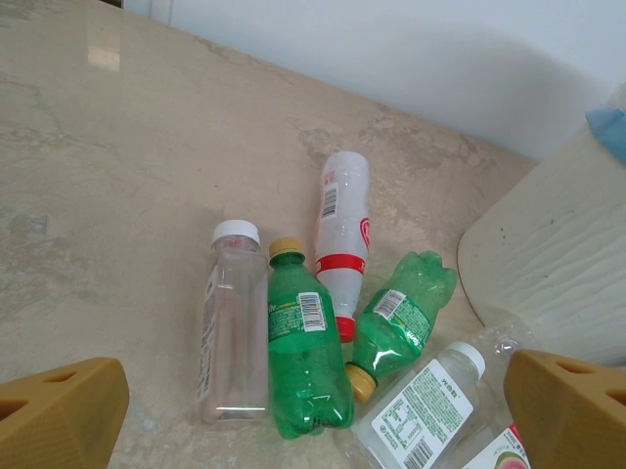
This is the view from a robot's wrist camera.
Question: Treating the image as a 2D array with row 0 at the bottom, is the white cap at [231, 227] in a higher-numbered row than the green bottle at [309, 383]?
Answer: yes

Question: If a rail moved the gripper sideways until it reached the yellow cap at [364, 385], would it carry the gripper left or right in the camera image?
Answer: right

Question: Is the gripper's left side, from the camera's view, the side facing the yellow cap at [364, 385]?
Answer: no

